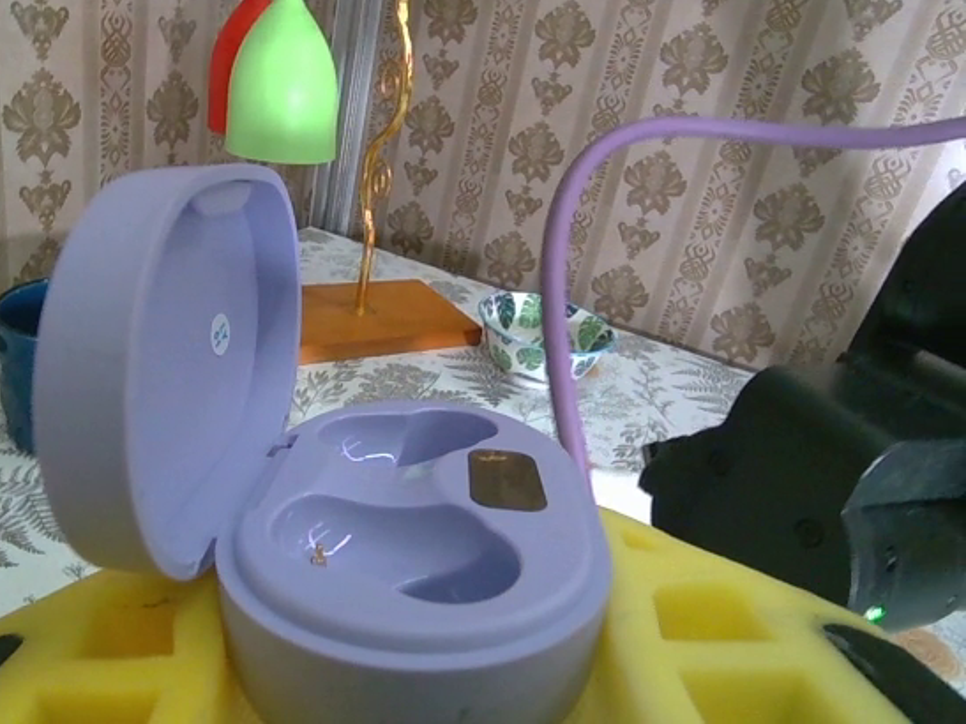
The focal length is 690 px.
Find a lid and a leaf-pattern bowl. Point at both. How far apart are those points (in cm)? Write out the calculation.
Lid: pixel (166, 345), depth: about 7.3 cm
Leaf-pattern bowl: pixel (509, 313), depth: about 65.4 cm
Difference in the image plane: about 12.3 cm
Depth difference = 65.4 - 7.3 = 58.1 cm
Total distance = sqrt(difference in the image plane^2 + depth difference^2) = sqrt(12.3^2 + 58.1^2) = 59.4 cm
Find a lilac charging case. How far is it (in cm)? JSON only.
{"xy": [407, 551], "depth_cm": 7.1}
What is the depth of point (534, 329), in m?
0.661
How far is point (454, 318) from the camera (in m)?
0.674
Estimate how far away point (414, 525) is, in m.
0.072
